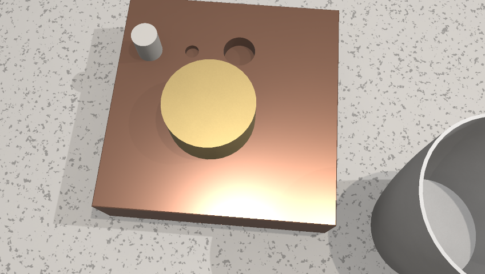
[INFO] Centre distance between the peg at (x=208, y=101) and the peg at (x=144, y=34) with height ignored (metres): 0.062
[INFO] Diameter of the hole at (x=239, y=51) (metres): 0.020
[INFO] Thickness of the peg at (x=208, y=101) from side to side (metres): 0.054
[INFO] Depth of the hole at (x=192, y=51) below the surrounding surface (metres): 0.004
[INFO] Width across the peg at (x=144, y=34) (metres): 0.016
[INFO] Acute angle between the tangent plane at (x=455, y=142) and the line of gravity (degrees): 3
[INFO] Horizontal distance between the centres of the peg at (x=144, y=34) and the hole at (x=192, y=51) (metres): 0.027
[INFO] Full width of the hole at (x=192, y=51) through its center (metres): 0.009
